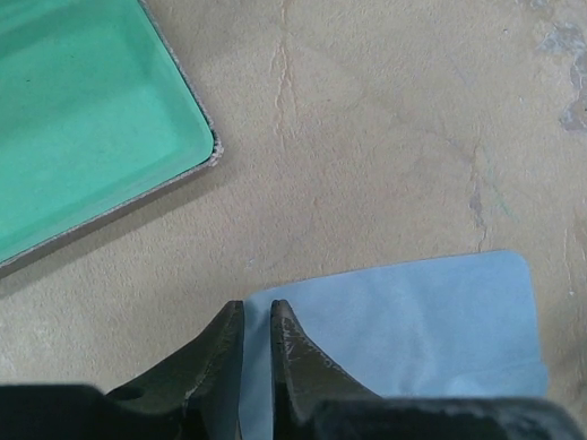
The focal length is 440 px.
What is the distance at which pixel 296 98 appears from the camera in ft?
0.55

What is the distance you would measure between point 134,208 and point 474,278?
0.453ft

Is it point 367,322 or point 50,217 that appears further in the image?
point 367,322

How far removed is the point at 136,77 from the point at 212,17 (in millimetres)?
37

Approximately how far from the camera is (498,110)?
0.20 metres

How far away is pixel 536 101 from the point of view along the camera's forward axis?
208mm

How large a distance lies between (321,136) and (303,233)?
0.04 meters

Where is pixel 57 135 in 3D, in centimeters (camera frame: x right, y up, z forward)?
(-7.5, 2.7, 13.8)

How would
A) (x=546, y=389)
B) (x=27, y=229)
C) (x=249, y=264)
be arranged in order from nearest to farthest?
(x=27, y=229) → (x=249, y=264) → (x=546, y=389)

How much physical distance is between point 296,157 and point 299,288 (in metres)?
0.05

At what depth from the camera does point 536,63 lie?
21.1cm

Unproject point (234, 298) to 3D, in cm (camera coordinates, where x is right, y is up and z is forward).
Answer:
(-2.1, -2.7, 15.2)

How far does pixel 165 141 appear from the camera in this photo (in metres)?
0.15

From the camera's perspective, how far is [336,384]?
0.263 ft

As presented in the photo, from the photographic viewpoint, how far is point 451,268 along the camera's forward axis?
0.18 m

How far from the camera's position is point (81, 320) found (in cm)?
13.6

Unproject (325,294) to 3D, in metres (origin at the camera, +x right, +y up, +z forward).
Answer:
(0.012, -0.028, 0.163)

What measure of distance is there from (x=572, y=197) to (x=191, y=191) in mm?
176

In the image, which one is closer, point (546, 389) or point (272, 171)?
point (272, 171)

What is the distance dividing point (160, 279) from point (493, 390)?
0.470ft

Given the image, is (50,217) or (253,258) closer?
(50,217)

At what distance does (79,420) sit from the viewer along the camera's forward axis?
3.1 cm

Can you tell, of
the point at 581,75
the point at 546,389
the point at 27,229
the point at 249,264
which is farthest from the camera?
the point at 581,75
